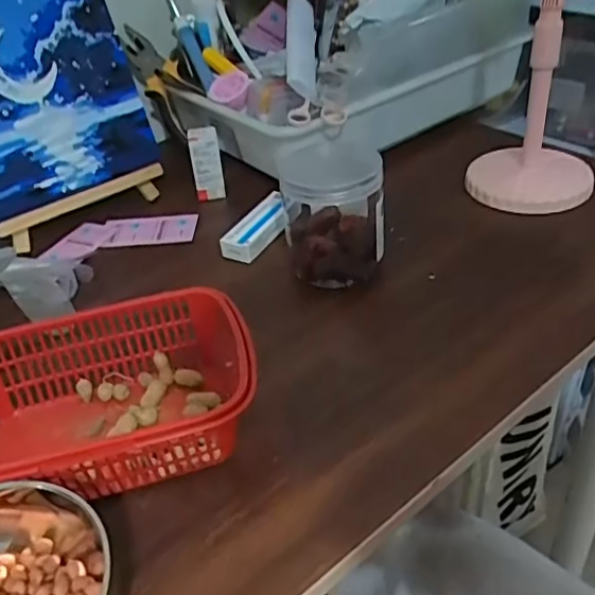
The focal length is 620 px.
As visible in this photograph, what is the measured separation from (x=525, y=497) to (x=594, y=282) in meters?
0.601

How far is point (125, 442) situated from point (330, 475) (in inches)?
5.04

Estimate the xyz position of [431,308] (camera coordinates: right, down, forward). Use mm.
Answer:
(109, 9, 501)

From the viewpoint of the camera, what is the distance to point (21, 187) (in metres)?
0.589

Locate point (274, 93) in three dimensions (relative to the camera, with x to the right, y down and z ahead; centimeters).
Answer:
(-2.4, -21.1, 63.8)

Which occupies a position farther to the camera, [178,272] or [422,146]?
[422,146]

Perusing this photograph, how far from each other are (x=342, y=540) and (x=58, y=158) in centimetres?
45.0

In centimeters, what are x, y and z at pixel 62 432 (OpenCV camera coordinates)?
(-16.6, 9.5, 43.5)

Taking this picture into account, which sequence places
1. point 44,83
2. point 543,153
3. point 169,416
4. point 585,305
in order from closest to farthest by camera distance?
1. point 169,416
2. point 585,305
3. point 44,83
4. point 543,153

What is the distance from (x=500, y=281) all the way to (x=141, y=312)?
0.970ft

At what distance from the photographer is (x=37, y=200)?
1.982 feet

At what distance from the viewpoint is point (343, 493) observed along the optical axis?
0.375 meters

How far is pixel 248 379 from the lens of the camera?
0.368 meters

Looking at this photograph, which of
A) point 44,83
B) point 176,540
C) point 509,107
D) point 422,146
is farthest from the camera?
point 509,107

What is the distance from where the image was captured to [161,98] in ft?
2.282

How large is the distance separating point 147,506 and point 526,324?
305 millimetres

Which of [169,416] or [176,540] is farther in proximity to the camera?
[169,416]

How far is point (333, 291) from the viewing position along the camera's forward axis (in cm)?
53.0

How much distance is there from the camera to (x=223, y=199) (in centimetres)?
66.6

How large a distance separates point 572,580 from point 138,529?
41.3 cm

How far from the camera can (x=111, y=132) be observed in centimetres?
62.5

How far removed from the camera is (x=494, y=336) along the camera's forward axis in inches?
18.70

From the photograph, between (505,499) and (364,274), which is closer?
(364,274)
